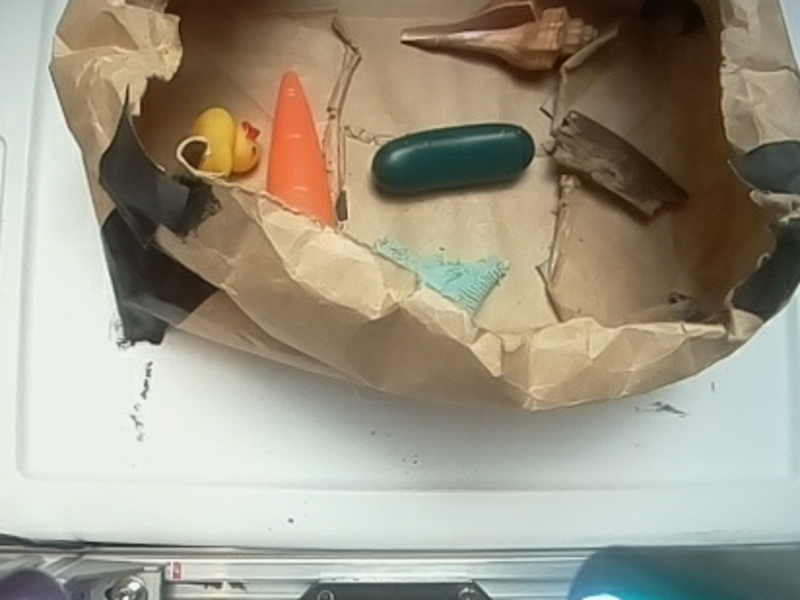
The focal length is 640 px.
If the pickle tows the chip seen at x=618, y=164 behind it, which way is the pair heading in the image, right or left?

left

Placing cropped thumbnails of the chip seen at x=618, y=164 and the pickle side by side in their original left-to-right order, which would be at the right end, the pickle or the chip seen at x=618, y=164?

the chip

